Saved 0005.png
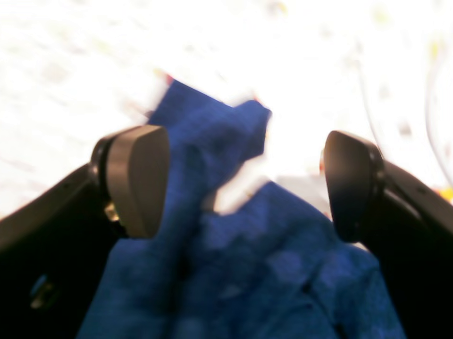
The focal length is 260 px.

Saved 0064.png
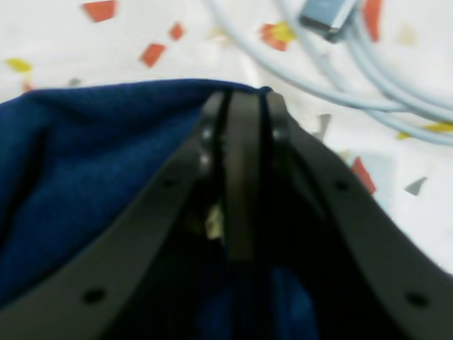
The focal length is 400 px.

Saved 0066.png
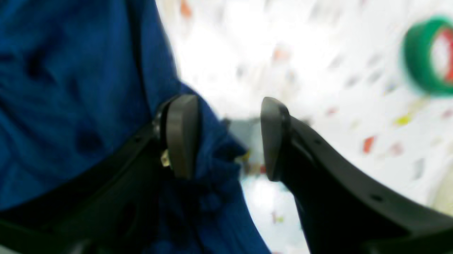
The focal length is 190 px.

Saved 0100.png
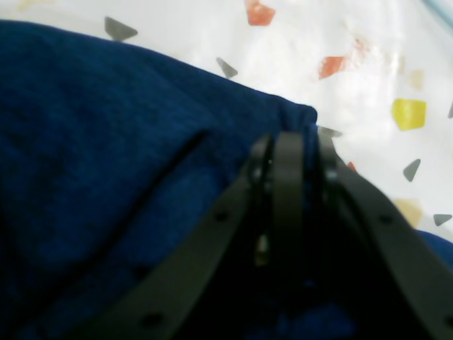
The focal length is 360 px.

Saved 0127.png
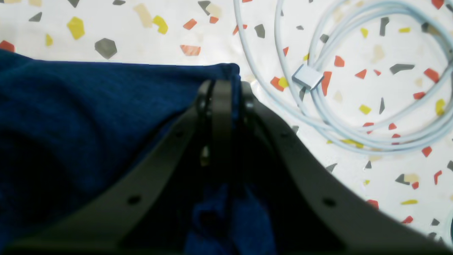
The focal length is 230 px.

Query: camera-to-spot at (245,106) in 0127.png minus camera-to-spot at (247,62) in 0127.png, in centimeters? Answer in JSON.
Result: {"estimate_cm": -6.8}
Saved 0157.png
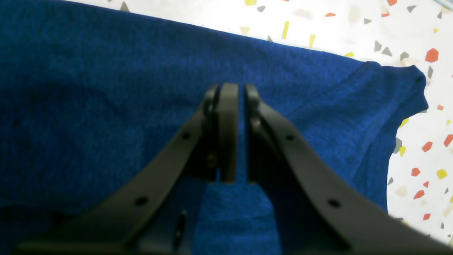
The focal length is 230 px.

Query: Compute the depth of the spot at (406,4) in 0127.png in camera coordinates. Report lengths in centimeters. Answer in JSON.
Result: {"estimate_cm": 16.8}
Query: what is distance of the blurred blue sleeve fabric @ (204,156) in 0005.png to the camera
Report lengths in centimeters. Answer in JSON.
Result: {"estimate_cm": 13.3}
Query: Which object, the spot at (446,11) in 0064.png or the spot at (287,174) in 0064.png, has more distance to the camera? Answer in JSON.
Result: {"estimate": "spot at (446,11) in 0064.png"}
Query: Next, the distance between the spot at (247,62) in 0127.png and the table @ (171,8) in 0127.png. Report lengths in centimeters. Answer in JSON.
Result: {"estimate_cm": 6.5}
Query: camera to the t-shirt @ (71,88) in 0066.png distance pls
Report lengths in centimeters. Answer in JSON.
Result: {"estimate_cm": 10.0}
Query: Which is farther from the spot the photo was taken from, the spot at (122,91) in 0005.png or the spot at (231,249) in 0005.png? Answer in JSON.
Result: {"estimate": "spot at (122,91) in 0005.png"}
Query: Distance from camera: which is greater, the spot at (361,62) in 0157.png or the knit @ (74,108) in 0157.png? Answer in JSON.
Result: {"estimate": "spot at (361,62) in 0157.png"}
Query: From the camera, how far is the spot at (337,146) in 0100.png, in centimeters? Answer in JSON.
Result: {"estimate_cm": 11.7}
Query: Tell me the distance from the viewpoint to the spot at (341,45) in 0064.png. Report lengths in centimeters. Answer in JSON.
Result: {"estimate_cm": 13.8}
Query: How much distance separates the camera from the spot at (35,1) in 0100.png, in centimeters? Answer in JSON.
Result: {"estimate_cm": 12.7}
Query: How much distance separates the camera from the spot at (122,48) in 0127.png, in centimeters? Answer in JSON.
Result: {"estimate_cm": 16.0}
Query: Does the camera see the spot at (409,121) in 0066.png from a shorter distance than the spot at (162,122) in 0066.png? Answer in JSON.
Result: {"estimate": false}
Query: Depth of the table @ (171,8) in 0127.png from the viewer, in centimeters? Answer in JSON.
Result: {"estimate_cm": 15.9}
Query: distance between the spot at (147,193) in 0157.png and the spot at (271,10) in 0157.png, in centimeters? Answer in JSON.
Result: {"estimate_cm": 15.3}
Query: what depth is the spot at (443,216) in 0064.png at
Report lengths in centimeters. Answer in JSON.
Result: {"estimate_cm": 13.9}
